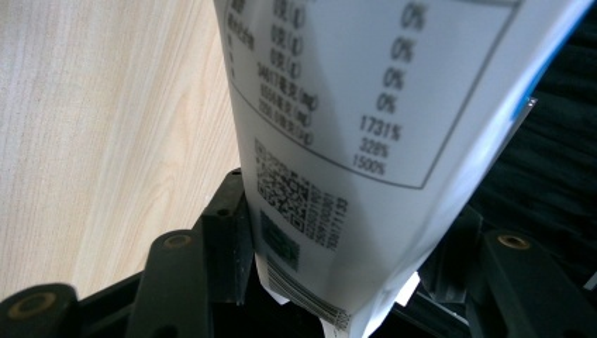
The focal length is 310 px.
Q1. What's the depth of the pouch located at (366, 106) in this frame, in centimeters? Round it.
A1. 5

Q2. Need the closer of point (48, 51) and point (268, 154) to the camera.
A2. point (268, 154)

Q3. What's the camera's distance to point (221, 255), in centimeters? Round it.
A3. 7

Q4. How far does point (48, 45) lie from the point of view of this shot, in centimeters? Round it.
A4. 14

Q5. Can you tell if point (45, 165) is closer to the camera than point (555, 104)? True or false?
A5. True

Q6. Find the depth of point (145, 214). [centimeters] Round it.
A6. 25

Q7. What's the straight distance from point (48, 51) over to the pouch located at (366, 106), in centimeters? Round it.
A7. 16

